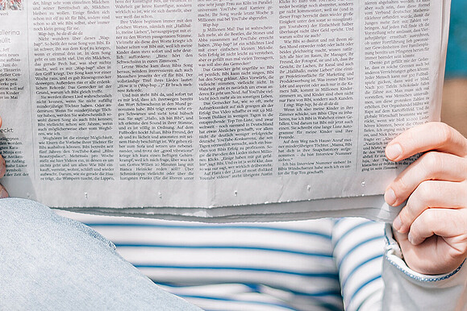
Prompt: What is the depth value of the sweater cuff seen at (404, 267) in millimeters? Just the number.
Response: 690

